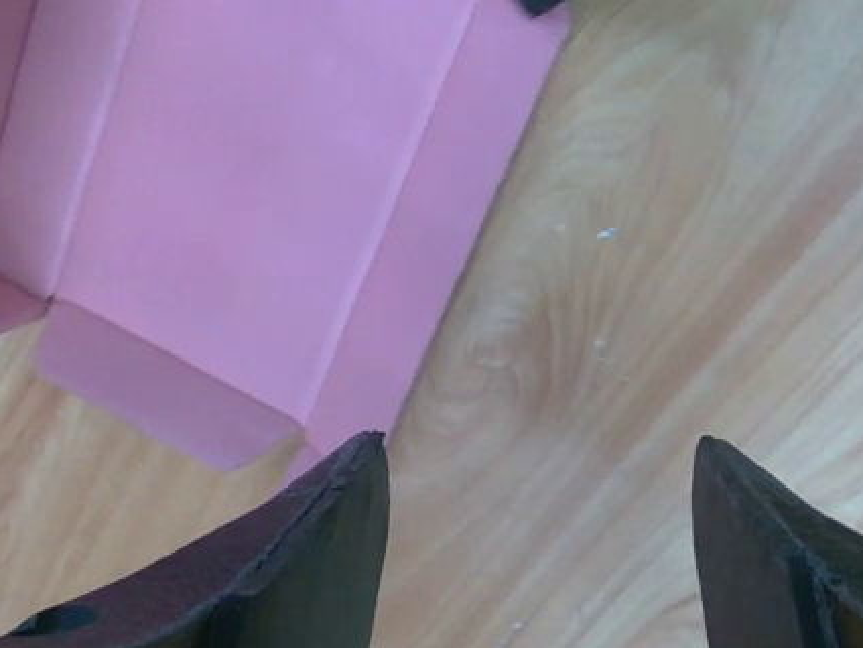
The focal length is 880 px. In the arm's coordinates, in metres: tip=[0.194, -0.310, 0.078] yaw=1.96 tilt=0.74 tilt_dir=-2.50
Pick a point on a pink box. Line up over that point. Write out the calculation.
Pink box: pixel (122, 88)
Where the gripper would land: (600, 371)
Error right in the picture: about -0.123 m
Error up in the picture: about 0.068 m
Picture right, in the arm's axes = (cos(yaw), sin(yaw)) = (cos(1.96), sin(1.96)) = (-0.379, 0.925)
Picture up, in the arm's axes = (-sin(yaw), cos(yaw)) = (-0.925, -0.379)
Move = error right * picture right + error up * picture up = -0.123 * (-0.379, 0.925) + 0.068 * (-0.925, -0.379) = (-0.016, -0.140) m
New position = tip + move = (0.194, -0.310) + (-0.016, -0.140) = (0.178, -0.450) m
Length of the move = sqrt((-0.016)^2 + (-0.140)^2) = 0.141 m
Already lined up (within 0.02 m)? 0.141 >= 0.02, so no
